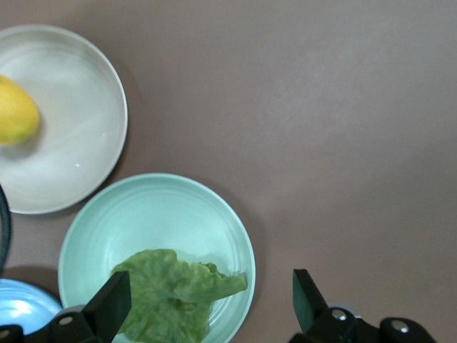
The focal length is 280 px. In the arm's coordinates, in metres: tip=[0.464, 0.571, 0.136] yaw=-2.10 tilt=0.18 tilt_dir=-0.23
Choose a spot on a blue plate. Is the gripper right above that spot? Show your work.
Blue plate: at (27, 306)
Going straight down, the gripper lands at: (224, 237)
Offset right in the image: about -0.197 m
Offset up in the image: about -0.065 m
Image right, in the arm's axes = (cos(yaw), sin(yaw)) = (cos(-2.10), sin(-2.10)) = (-0.505, -0.863)
Image up, in the arm's axes = (-sin(yaw), cos(yaw)) = (0.863, -0.505)
Move = offset right * image right + offset up * image up = -0.197 * (-0.505, -0.863) + (-0.065) * (0.863, -0.505) = (0.043, 0.203) m
New position = tip + move = (0.464, 0.571) + (0.043, 0.203) = (0.507, 0.774) m
Distance to move = sqrt(0.043^2 + 0.203^2) = 0.208 m
Lined up (within 0.02 m)? 0.208 >= 0.02, so no
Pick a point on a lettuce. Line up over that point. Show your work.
Lettuce: at (175, 291)
Going straight down, the gripper lands at: (224, 237)
Offset right in the image: about -0.048 m
Offset up in the image: about -0.049 m
Image right, in the arm's axes = (cos(yaw), sin(yaw)) = (cos(-2.10), sin(-2.10)) = (-0.505, -0.863)
Image up, in the arm's axes = (-sin(yaw), cos(yaw)) = (0.863, -0.505)
Move = offset right * image right + offset up * image up = -0.048 * (-0.505, -0.863) + (-0.049) * (0.863, -0.505) = (-0.018, 0.066) m
New position = tip + move = (0.464, 0.571) + (-0.018, 0.066) = (0.446, 0.637) m
Distance to move = sqrt((-0.018)^2 + 0.066^2) = 0.068 m
Already lined up (within 0.02 m)? 0.068 >= 0.02, so no
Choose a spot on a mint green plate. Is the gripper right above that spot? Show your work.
Mint green plate: at (146, 211)
Going straight down, the gripper lands at: (224, 237)
Offset right in the image: about -0.080 m
Offset up in the image: about 0.027 m
Image right, in the arm's axes = (cos(yaw), sin(yaw)) = (cos(-2.10), sin(-2.10)) = (-0.505, -0.863)
Image up, in the arm's axes = (-sin(yaw), cos(yaw)) = (0.863, -0.505)
Move = offset right * image right + offset up * image up = -0.080 * (-0.505, -0.863) + 0.027 * (0.863, -0.505) = (0.064, 0.055) m
New position = tip + move = (0.464, 0.571) + (0.064, 0.055) = (0.528, 0.626) m
Distance to move = sqrt(0.064^2 + 0.055^2) = 0.084 m
Lined up (within 0.02 m)? 0.084 >= 0.02, so no
